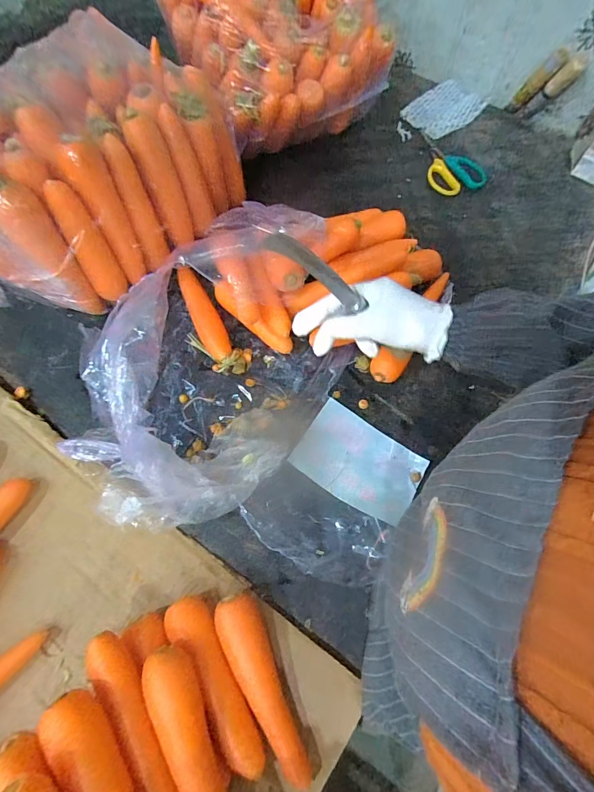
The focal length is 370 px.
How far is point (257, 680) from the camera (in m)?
0.324
